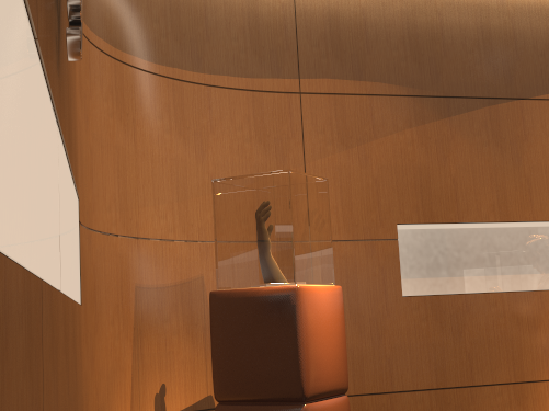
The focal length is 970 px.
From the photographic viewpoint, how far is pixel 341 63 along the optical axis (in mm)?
5537

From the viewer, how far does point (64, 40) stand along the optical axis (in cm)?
270

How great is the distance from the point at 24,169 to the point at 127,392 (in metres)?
3.11

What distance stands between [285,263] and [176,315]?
82 cm

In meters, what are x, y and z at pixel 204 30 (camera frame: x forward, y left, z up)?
(5.15, 0.37, 0.94)

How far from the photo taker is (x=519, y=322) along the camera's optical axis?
5715 millimetres

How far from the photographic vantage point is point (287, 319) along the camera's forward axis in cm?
414

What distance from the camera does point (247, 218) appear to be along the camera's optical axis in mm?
4314

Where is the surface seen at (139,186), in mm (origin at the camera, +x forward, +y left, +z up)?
(4611, 643, 89)

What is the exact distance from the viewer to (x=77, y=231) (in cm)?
352

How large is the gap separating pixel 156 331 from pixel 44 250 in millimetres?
2919

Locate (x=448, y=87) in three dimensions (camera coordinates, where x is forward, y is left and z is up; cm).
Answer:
(576, -103, 70)

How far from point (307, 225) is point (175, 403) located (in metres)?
1.12

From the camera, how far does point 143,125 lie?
469 centimetres

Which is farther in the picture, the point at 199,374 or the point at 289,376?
the point at 199,374

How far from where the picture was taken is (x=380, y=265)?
546 centimetres

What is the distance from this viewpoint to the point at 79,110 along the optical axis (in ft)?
12.8

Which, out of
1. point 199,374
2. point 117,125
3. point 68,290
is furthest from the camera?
point 199,374

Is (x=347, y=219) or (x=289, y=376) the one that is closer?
(x=289, y=376)

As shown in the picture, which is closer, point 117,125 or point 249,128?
point 117,125

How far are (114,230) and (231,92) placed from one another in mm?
1233

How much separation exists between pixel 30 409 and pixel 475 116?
4.79m

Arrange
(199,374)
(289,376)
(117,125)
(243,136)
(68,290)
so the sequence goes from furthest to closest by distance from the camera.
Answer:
(243,136)
(199,374)
(117,125)
(289,376)
(68,290)
